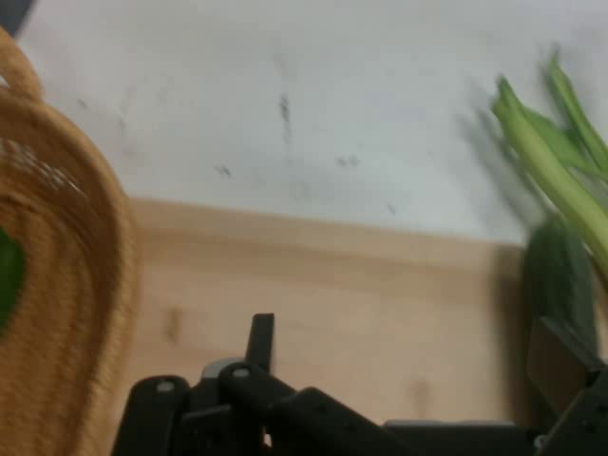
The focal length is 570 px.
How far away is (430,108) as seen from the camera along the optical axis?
1.328ft

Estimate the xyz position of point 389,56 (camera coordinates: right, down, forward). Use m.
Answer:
(0.061, -0.124, 0.420)

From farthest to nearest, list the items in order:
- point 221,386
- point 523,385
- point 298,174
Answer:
point 298,174, point 523,385, point 221,386

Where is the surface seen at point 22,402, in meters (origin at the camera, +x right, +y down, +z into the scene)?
(-0.160, 0.099, 0.328)

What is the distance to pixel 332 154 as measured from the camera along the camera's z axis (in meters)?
0.393

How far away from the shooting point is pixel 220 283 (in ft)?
1.171

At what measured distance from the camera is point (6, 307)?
0.334m

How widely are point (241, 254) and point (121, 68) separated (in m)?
0.171

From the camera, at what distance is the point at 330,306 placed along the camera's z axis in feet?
1.152

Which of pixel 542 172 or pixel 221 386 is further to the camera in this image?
pixel 542 172

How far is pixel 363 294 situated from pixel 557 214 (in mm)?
137

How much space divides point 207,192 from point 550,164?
0.725ft

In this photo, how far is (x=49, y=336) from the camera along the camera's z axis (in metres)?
0.340

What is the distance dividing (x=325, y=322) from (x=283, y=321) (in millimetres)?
25

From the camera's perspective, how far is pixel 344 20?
430mm

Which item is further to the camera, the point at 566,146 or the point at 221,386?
the point at 566,146

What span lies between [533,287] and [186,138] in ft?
0.794

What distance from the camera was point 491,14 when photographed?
1.418ft

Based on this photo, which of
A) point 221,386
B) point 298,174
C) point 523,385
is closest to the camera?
point 221,386

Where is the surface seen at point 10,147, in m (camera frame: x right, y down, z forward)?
(-0.175, -0.048, 0.346)

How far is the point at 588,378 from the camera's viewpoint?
0.134 meters

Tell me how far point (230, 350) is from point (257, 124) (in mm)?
157

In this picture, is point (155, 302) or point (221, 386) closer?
point (221, 386)
